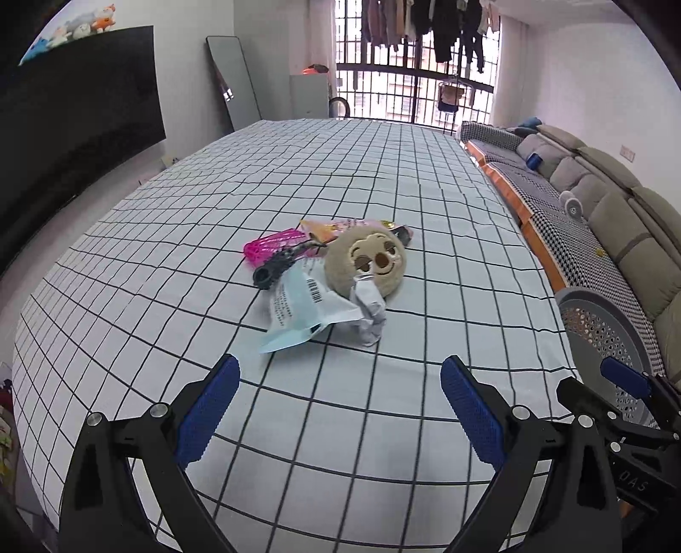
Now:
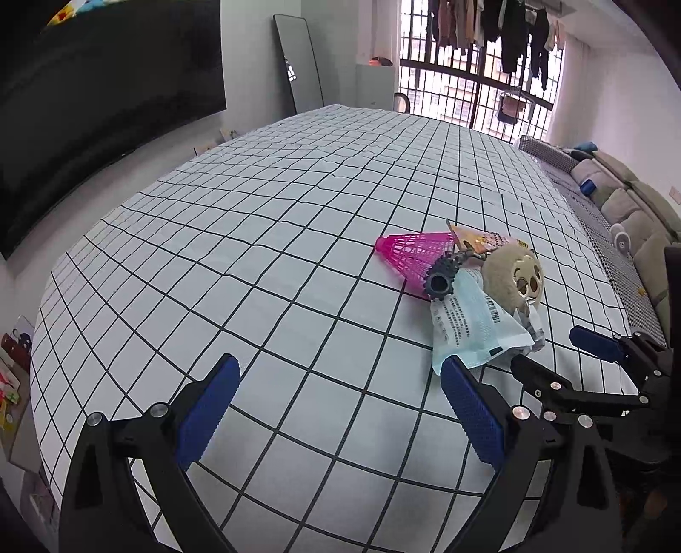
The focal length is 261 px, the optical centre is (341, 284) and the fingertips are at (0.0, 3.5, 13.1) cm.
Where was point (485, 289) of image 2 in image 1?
[321, 272]
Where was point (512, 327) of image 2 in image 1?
[337, 304]
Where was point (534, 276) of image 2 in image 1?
[382, 252]
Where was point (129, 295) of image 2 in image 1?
[75, 321]
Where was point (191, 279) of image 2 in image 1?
[114, 301]
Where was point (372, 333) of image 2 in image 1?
[229, 325]
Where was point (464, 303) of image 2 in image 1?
[288, 288]
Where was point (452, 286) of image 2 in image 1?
[277, 275]
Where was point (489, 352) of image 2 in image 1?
[310, 329]
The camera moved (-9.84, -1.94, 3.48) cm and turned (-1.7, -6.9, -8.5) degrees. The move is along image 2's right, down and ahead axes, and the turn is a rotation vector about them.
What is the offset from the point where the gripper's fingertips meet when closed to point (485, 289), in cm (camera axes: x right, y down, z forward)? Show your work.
In image 1: (321, 272)
Lens distortion: too large to triangulate
Depth by eye ≈ 18.4 cm
Right of the camera ≈ 11.4 cm
Down from the camera ≈ 0.4 cm
From the fingertips = (right, down, depth) - fingertips = (11.4, 0.4, 18.4) - (0.0, 3.5, 13.1) = (11.4, -3.1, 5.3) cm
Between the fingers? no
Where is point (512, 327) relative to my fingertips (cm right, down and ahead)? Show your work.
In image 1: (337, 304)
Lens distortion: too large to triangulate
Depth by eye ≈ 14.8 cm
Right of the camera ≈ 11.6 cm
Down from the camera ≈ 2.9 cm
From the fingertips = (right, down, depth) - fingertips = (11.6, 2.9, 14.8) - (0.0, 3.5, 13.1) = (11.6, -0.6, 1.7) cm
Between the fingers? no
